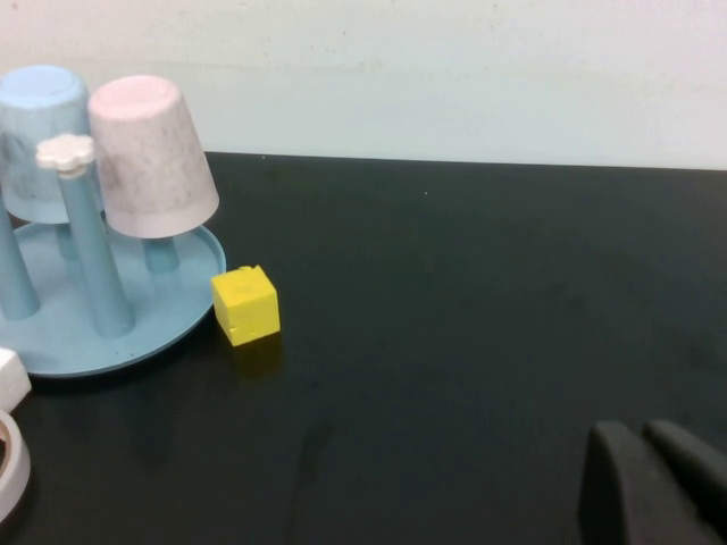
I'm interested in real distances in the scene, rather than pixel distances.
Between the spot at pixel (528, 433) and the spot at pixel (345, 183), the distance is 9.9 in.
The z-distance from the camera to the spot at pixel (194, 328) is 15.8 in.
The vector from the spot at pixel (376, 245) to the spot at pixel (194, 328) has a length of 5.3 in.
